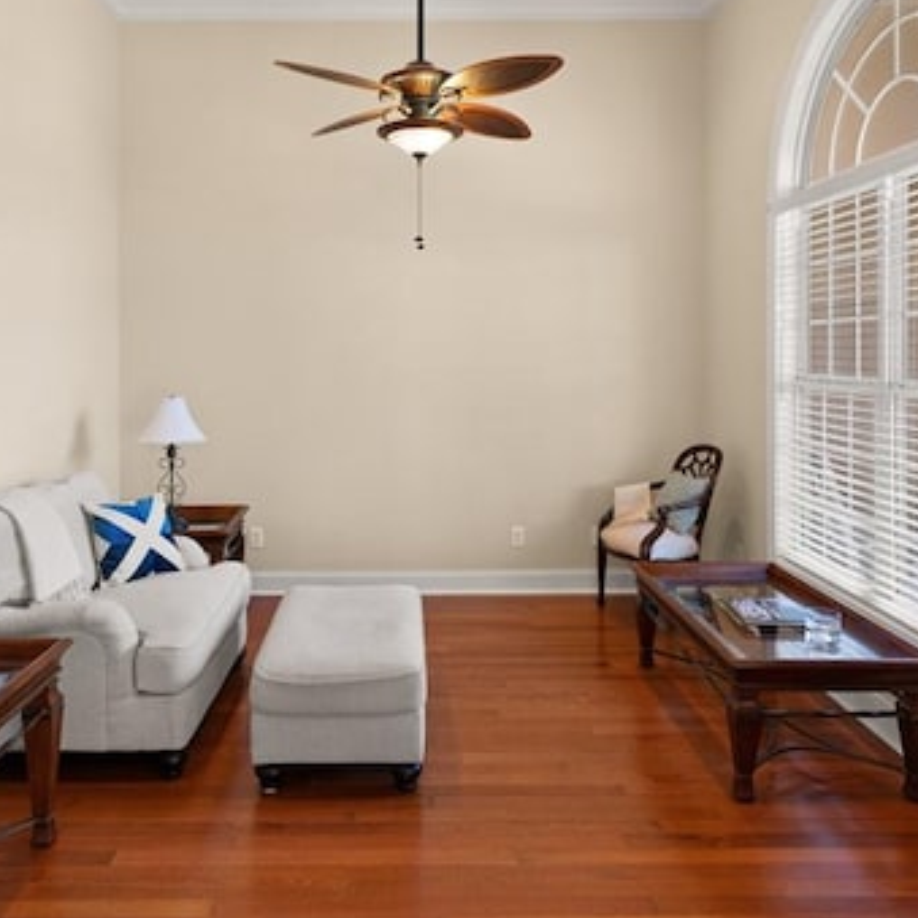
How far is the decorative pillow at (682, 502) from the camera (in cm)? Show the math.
Edges: (681, 473), (681, 533)
Physical size ≈ 33.3 cm
Size in pixels = 533 - 473 = 60 px
Focal length ≈ 820 px
Depth = focal length · physical size / size in pixels = 820 · 33.3 / 60 = 455.1 cm
